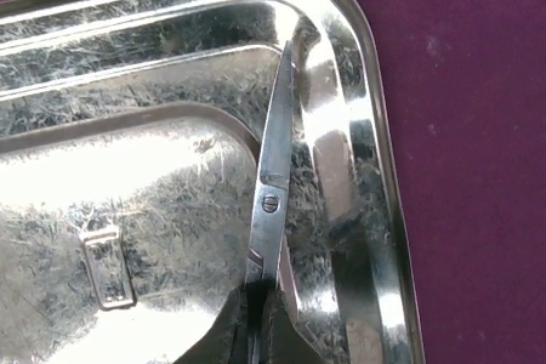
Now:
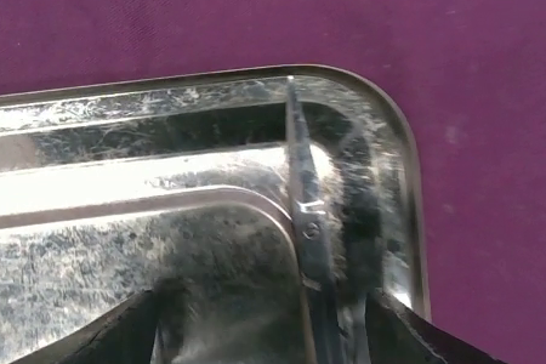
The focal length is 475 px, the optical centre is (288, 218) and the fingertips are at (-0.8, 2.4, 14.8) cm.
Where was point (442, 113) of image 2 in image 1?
[420, 22]
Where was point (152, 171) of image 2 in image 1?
[101, 91]
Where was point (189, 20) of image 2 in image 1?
out of view
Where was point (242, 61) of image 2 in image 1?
out of view
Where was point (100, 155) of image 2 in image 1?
[46, 78]
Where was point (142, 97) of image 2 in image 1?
[80, 9]
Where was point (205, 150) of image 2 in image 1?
[153, 63]
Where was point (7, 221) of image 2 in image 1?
out of view
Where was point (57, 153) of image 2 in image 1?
[3, 79]
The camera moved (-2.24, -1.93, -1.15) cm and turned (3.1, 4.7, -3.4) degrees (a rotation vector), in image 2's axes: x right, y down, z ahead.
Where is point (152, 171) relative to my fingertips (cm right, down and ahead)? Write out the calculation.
Same point in image 1: (101, 91)
Lens distortion: small
Corrected for the turn = (101, 91) rotated by (-3.1, -4.7, 3.4) degrees = (65, 102)
Shift in x = 65 - 152 = -87 px
Pixels from centre = 65 - 288 = -223 px
Depth = (focal length × move right - pixels from centre × move ahead) / shift = (475 × (-2.24) - (-223) × (-1.15)) / (-87) = (-1064 - 256.45) / (-87) = -1320.45 / (-87) = 15.2 cm
Right of the camera = (x - centre x) × depth / focal length = (152 - 288) × 15.2 / 475 = -4.4 cm
Down from the camera = (y - centre y) × depth / focal length = (171 - 218) × 15.2 / 475 = -1.5 cm
From the fingertips = (right, down, depth) - fingertips = (-4.4, -1.5, 15.2) - (-0.8, 2.4, 14.8) = (-3.6, -3.9, 0.4) cm
Between the fingers? no
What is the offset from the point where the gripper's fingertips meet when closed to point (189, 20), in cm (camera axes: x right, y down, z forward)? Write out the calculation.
Same point in image 1: out of view, so can't triangulate
Estimated depth ≈ 14.5 cm
Right of the camera = (x - centre x) × depth / focal length = (189 - 288) × 14.5 / 475 = -3.0 cm
Down from the camera = (y - centre y) × depth / focal length = (20 - 218) × 14.5 / 475 = -6.0 cm
From the fingertips = (right, down, depth) - fingertips = (-3.0, -6.0, 14.5) - (-0.8, 2.4, 14.8) = (-2.2, -8.4, -0.3) cm
Between the fingers? no
